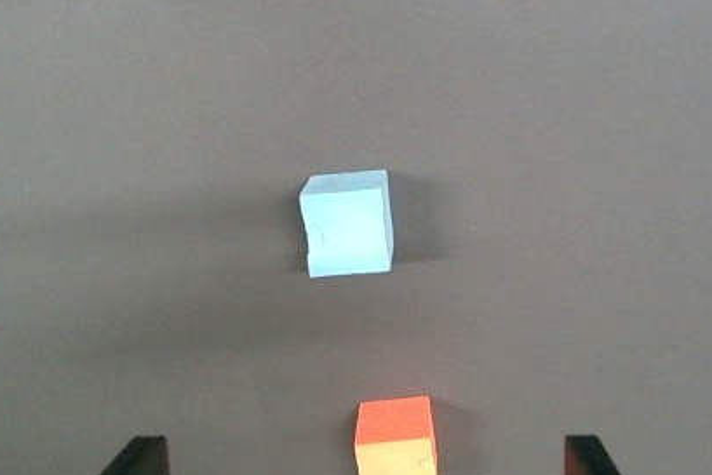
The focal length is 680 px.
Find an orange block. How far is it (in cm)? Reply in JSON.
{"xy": [396, 437], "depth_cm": 52.6}
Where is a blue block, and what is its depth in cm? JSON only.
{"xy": [345, 206], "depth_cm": 45.1}
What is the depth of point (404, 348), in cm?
56.1
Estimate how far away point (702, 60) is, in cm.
48.6
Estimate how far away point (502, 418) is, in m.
0.579
